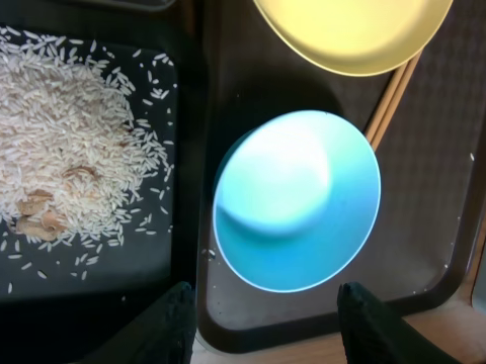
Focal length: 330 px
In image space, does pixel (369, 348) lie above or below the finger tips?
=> In the picture, pixel (369, 348) is below the finger tips.
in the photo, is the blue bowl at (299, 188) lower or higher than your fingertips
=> In the photo, the blue bowl at (299, 188) appears higher than the fingertips.
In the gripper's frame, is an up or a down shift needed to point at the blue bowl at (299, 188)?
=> To aim directly at the blue bowl at (299, 188), the end effector must shift, in its own frame, down.
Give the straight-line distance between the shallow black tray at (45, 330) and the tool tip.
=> The fingertips are 17.8 centimetres from the shallow black tray at (45, 330).
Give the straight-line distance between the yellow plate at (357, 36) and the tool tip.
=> The fingertips are 21.8 centimetres from the yellow plate at (357, 36).
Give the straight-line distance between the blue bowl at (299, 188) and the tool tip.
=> The fingertips are 16.3 centimetres from the blue bowl at (299, 188).
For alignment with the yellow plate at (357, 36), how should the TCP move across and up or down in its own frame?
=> The sideways and vertical offset from the gripper's axis to the yellow plate at (357, 36) is 7.0 centimetres right and 6.3 centimetres up.
